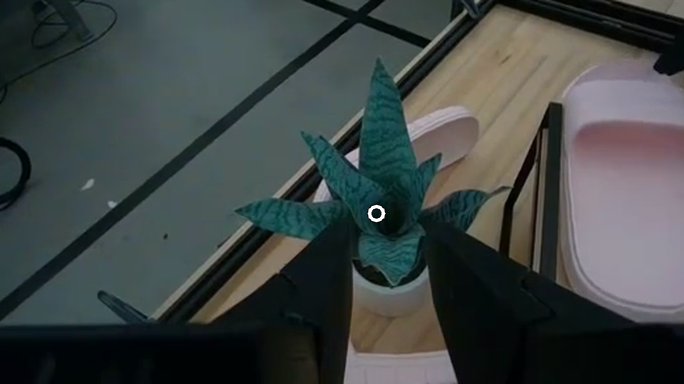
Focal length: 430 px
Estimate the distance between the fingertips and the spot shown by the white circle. 9.9 inches
